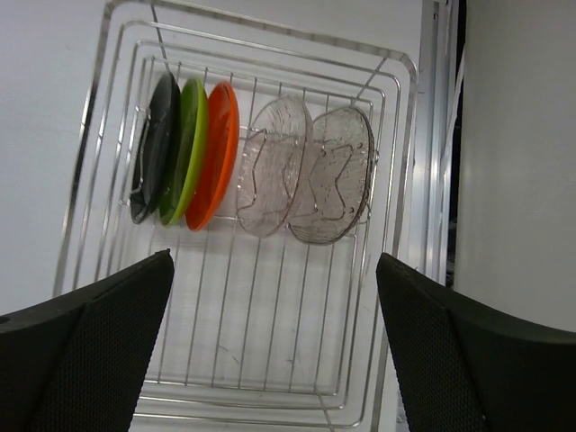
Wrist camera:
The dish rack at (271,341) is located 309 millimeters from the end effector's fingertips.
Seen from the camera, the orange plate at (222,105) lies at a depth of 326 millimeters.
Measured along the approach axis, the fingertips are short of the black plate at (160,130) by 171 millimeters.
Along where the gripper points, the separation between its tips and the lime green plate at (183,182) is 137 millimeters.
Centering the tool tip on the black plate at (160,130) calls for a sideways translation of 106 millimeters to the left.
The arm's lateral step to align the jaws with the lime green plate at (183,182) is 86 millimeters to the left.
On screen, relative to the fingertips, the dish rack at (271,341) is lower.
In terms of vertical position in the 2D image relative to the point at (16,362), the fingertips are further up.
